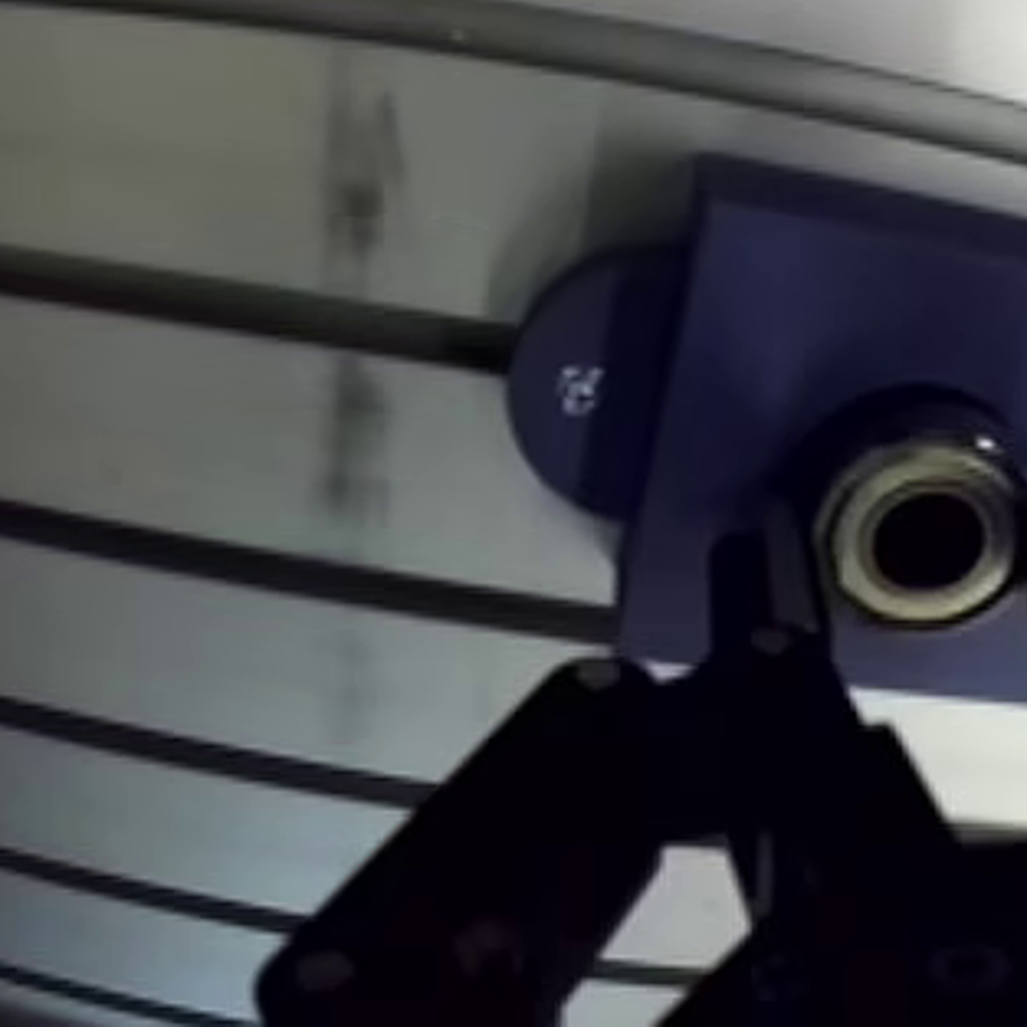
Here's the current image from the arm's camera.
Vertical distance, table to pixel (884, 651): 2.5 cm.
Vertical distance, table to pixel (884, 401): 2.6 cm.
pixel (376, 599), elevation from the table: 0.0 cm.
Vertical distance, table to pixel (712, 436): 2.4 cm.
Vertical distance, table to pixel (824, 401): 2.5 cm.
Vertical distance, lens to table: 18.1 cm.
